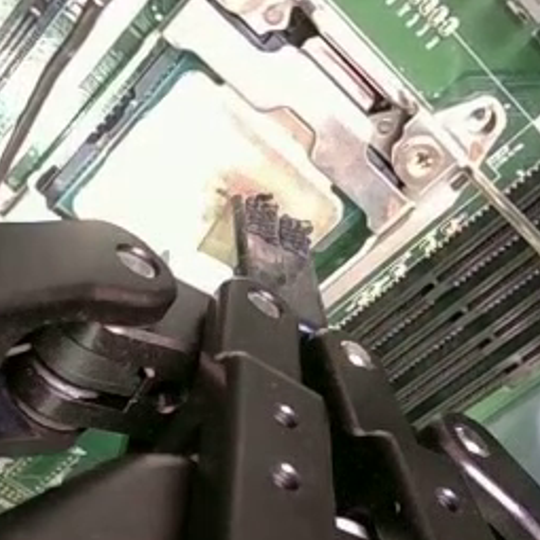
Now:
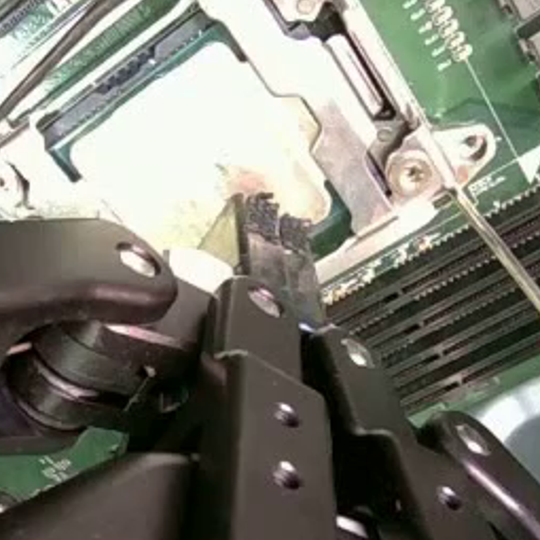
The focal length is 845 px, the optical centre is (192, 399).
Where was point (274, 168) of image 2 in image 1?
[276, 183]
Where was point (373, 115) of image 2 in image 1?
[367, 109]
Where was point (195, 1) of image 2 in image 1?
[161, 35]
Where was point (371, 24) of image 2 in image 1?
[345, 19]
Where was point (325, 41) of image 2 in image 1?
[300, 47]
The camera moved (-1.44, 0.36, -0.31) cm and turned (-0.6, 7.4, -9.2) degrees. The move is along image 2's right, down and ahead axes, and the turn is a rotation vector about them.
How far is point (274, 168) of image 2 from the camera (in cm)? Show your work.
Match in image 1: (276, 183)
Lens distortion: small
Corrected for the turn = (276, 183) rotated by (0.6, -7.4, 9.2) degrees = (201, 183)
Parallax in x = 201 − 274 = -73 px
Pixels from centre = 201 − 192 = 9 px
Depth = (focal length × move right − pixels from centre × move ahead) / parallax = (845 × (-1.44) − 9 × (-0.31)) / (-73) = (-1216.8 − (-2.79)) / (-73) = -1214.01 / (-73) = 16.6 cm
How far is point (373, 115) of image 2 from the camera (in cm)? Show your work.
Match in image 1: (367, 109)
Lens distortion: small
Corrected for the turn = (367, 109) rotated by (0.6, -7.4, 9.2) degrees = (300, 128)
Parallax in x = 300 − 373 = -73 px
Pixels from centre = 300 − 192 = 108 px
Depth = (focal length × move right − pixels from centre × move ahead) / parallax = (845 × (-1.44) − 108 × (-0.31)) / (-73) = (-1216.8 − (-33.48)) / (-73) = -1183.32 / (-73) = 16.2 cm
